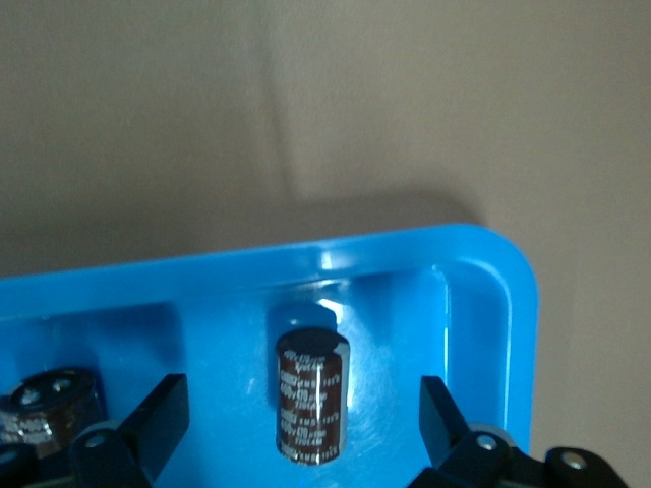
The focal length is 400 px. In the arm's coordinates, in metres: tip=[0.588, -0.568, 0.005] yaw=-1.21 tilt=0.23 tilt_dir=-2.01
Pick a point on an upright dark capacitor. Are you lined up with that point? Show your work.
Upright dark capacitor: at (313, 392)
Where the gripper would land: (304, 397)
Error right in the image ≈ 0.002 m
Error up in the image ≈ 0.013 m
Image right, in the arm's axes = (cos(yaw), sin(yaw)) = (cos(-1.21), sin(-1.21)) = (0.353, -0.936)
Image up, in the arm's axes = (-sin(yaw), cos(yaw)) = (0.936, 0.353)
Move = error right × image right + error up × image up = 0.002 × (0.353, -0.936) + 0.013 × (0.936, 0.353) = (0.013, 0.003) m
Target = tip + move = (0.588, -0.568) + (0.013, 0.003) = (0.601, -0.565) m
Distance to move = √(0.013² + 0.003²) = 0.013 m
Lined up (within 0.02 m)? 0.013 < 0.02, so yes
